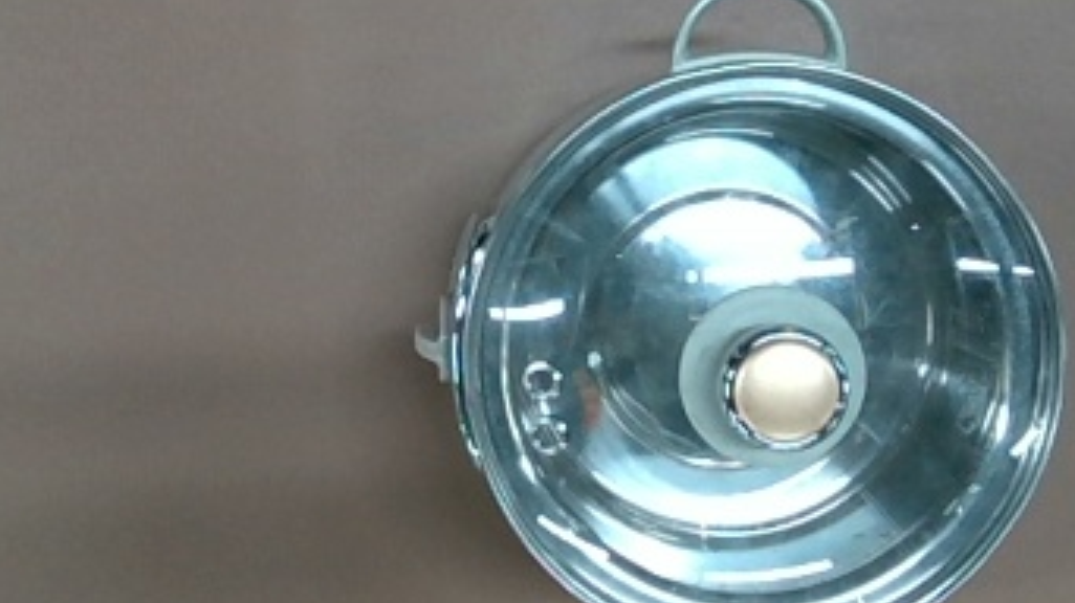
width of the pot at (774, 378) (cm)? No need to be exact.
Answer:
24
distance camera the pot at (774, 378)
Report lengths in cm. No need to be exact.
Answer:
43
